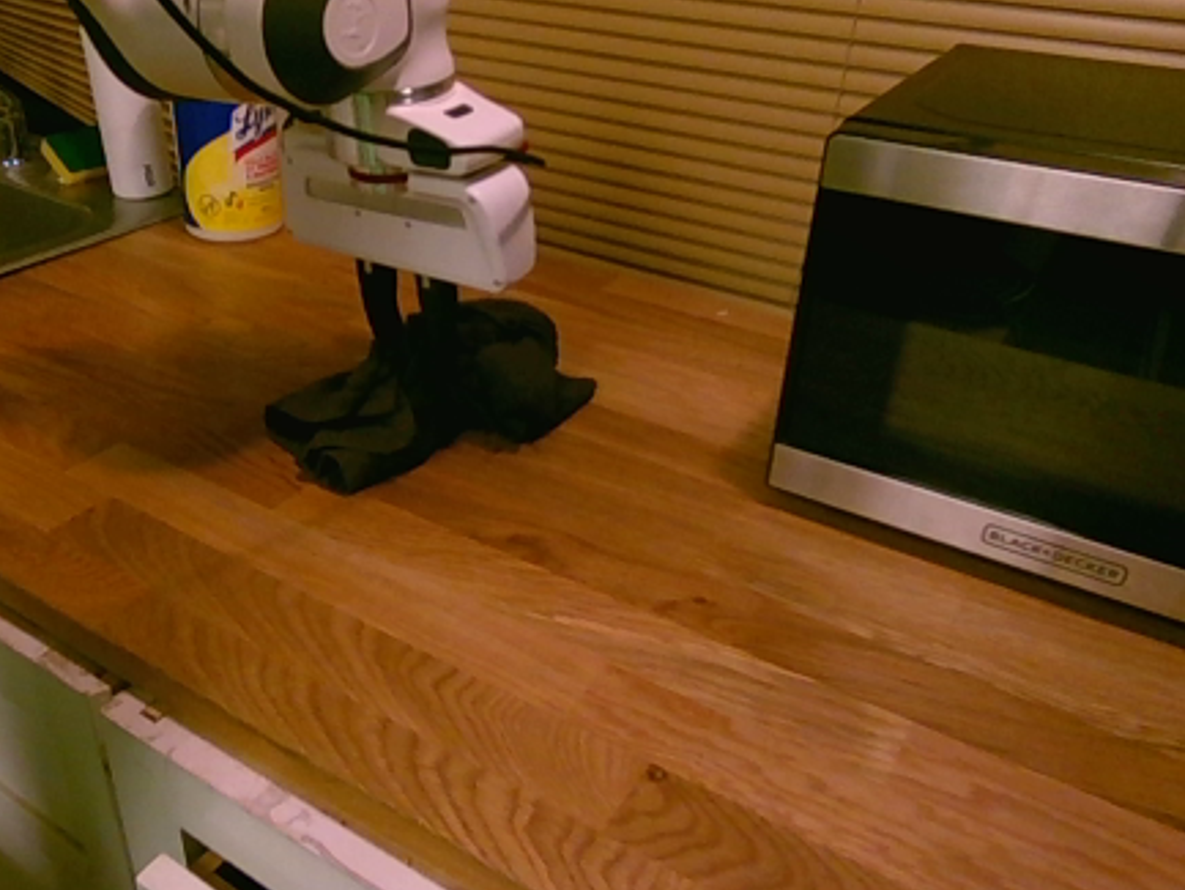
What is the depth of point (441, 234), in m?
0.684
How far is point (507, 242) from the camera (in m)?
0.658
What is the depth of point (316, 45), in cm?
55.1
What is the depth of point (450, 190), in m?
0.653
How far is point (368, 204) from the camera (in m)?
0.719
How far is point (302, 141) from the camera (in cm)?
74.1
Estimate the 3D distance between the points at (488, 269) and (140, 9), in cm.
24.6
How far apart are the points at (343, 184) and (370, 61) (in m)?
0.153
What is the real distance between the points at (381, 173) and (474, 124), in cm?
7.1
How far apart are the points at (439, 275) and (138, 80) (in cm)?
21.6
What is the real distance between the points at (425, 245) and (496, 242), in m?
0.062
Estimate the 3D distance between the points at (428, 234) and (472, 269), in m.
0.039
